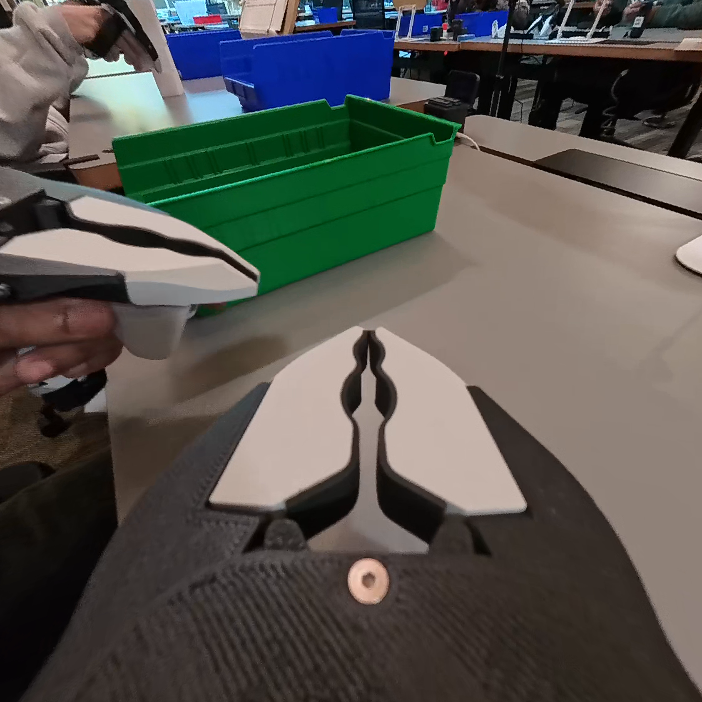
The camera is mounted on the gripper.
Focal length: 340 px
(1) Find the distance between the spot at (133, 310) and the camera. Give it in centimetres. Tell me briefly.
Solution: Around 16.2 cm.
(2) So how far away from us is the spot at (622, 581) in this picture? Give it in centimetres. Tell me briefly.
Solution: Estimated at 5.2 cm.
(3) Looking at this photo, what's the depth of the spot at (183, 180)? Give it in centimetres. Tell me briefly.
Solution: Depth: 39.7 cm.
